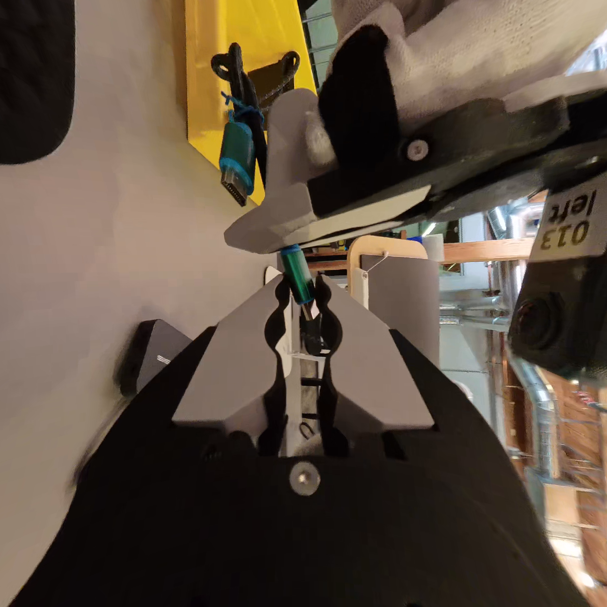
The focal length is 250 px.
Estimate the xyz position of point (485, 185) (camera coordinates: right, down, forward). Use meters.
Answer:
(0.062, -0.041, 0.088)

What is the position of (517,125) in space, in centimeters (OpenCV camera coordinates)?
(5.7, -4.8, 6.8)

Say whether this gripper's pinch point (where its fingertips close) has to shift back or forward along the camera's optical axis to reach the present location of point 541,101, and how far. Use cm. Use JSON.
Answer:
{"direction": "back", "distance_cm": 8.1}

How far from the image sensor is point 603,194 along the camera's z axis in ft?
0.290

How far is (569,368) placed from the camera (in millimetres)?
91

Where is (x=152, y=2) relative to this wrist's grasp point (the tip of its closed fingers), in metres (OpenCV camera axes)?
(-0.135, -0.254, 0.074)

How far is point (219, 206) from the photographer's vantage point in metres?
0.326

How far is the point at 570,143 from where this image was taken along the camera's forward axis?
72 millimetres

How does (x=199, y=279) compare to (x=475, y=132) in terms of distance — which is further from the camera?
(x=199, y=279)

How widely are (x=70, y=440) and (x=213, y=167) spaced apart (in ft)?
0.979

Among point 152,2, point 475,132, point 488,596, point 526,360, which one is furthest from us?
point 152,2

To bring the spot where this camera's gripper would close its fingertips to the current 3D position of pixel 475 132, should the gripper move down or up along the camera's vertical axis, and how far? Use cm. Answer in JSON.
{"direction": "up", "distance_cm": 3.2}

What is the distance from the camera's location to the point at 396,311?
1.698 ft

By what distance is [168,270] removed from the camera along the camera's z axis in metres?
0.236

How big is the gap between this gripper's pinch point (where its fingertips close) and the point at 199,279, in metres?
0.172

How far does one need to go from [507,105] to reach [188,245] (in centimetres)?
26.1

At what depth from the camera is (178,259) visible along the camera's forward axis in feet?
0.817

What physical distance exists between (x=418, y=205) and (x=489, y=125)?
0.056 metres

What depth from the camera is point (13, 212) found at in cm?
13.1

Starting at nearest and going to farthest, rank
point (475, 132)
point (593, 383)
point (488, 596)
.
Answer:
point (488, 596) → point (475, 132) → point (593, 383)

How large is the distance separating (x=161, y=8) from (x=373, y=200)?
0.321 metres

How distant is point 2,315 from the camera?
0.413 ft

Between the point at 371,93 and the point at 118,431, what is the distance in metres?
0.116

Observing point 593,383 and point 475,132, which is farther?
point 593,383

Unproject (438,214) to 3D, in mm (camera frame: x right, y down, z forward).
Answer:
(64, -42, 120)

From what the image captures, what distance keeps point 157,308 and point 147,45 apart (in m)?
0.226

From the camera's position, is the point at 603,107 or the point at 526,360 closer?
the point at 603,107
